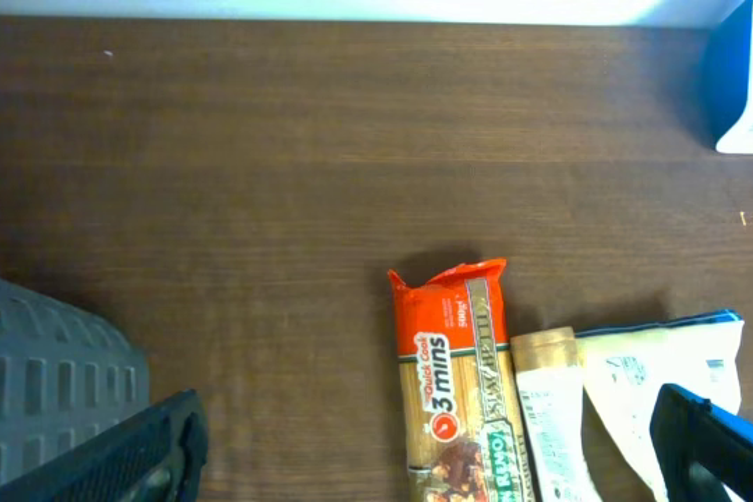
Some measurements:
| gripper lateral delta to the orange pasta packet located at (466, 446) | right 2.4 centimetres |
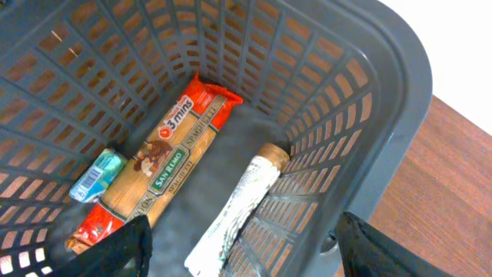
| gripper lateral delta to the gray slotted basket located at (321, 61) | right 7.3 centimetres |
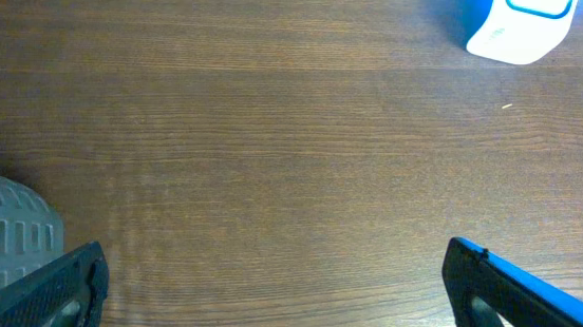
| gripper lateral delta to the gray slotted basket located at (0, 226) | left 19.0 centimetres |
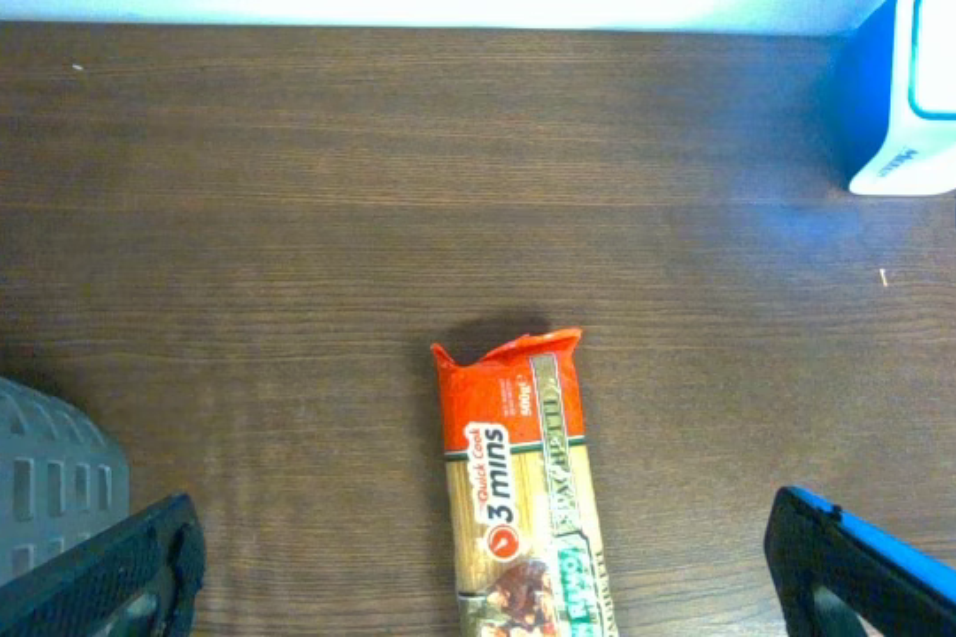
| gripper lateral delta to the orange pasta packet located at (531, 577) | right 2.3 centimetres |
